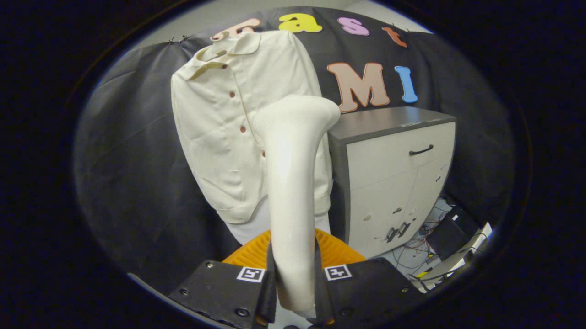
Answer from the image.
For this image, is the grey-topped cabinet at (389, 155) less than 200 mm away from the camera? Yes or no?
no
Estimate the distance from the camera to the steamer at (293, 192).
99 mm
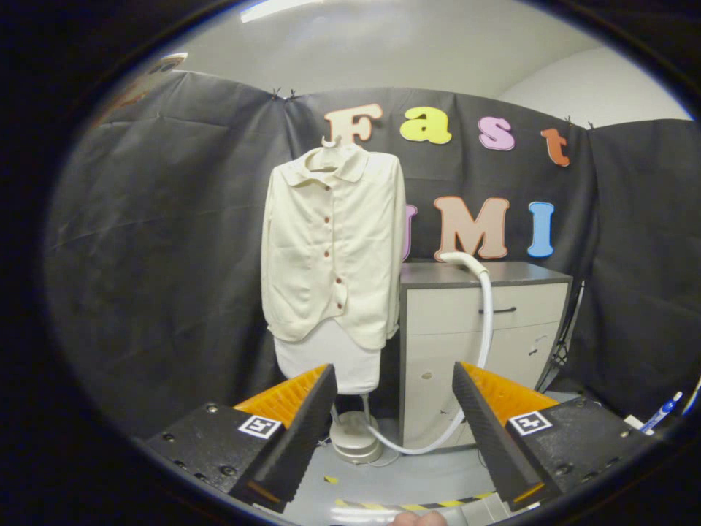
For this image, is point (272, 274) less than 400 mm away from the camera? Yes or no?
no
Estimate the distance from the camera to the grey cabinet at (438, 322).
595 mm
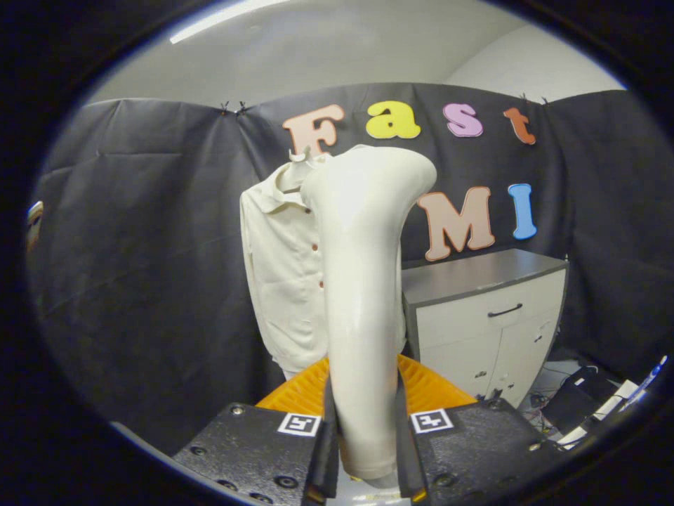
For this image, is the garment steamer at (363, 281) less than 200 mm away from the camera? Yes or no?
yes
Estimate the distance from the camera to the grey cabinet at (489, 309).
483 mm
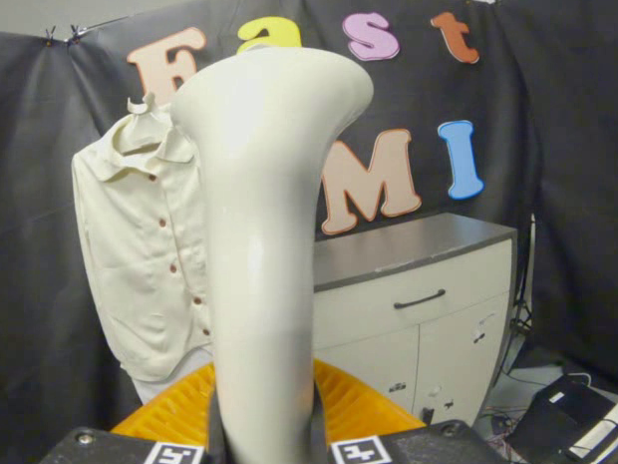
For this image, is the white cabinet at (423, 305) less than 400 mm away from the camera? Yes or no?
no
Estimate the distance from the camera to the cream button-up shirt at (144, 254).
594 mm
